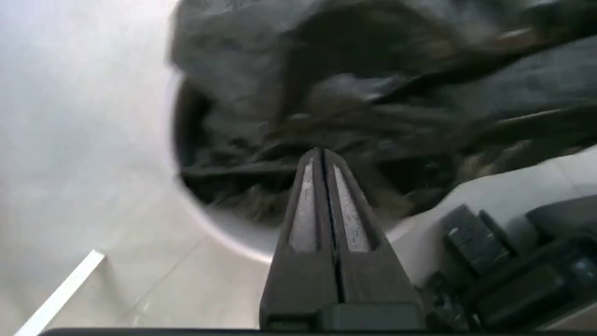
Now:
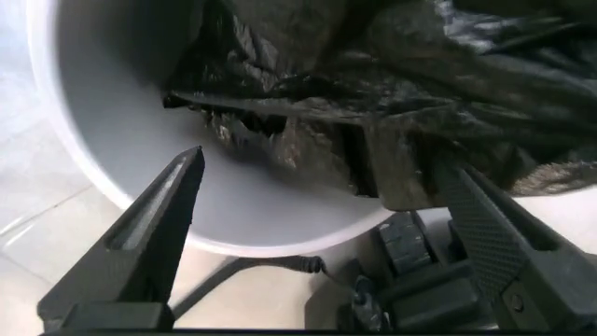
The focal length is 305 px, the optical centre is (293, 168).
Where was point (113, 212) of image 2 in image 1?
[216, 264]
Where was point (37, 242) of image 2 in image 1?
[166, 301]
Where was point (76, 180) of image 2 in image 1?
[186, 243]
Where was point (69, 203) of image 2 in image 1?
[183, 263]
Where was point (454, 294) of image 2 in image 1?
[543, 278]
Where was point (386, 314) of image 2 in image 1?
[477, 311]
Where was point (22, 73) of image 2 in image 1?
[141, 171]
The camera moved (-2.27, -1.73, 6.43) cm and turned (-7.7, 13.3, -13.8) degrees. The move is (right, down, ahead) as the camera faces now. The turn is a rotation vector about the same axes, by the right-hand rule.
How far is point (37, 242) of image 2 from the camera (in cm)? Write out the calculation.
In image 1: (166, 301)
Lens distortion: small
With the camera's turn undone = (166, 301) rotated by (7.7, -13.3, 13.8) degrees = (53, 225)
Disparity in y = 225 - 242 = -17 px
Pixels from centre = 225 - 168 = 57 px
Depth = (focal length * move down - pixels from centre * move ahead) / disparity = (305 * (-1.73) - 57 * 6.43) / (-17) = (-527.65 - 366.51) / (-17) = -894.16 / (-17) = 52.6 cm
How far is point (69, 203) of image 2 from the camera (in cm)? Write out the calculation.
In image 1: (183, 263)
Lens distortion: small
With the camera's turn undone = (183, 263) rotated by (7.7, -13.3, 13.8) degrees = (82, 189)
Disparity in y = 189 - 203 = -14 px
Pixels from centre = 189 - 168 = 21 px
Depth = (focal length * move down - pixels from centre * move ahead) / disparity = (305 * (-1.73) - 21 * 6.43) / (-14) = (-527.65 - 135.03) / (-14) = -662.68 / (-14) = 47.3 cm
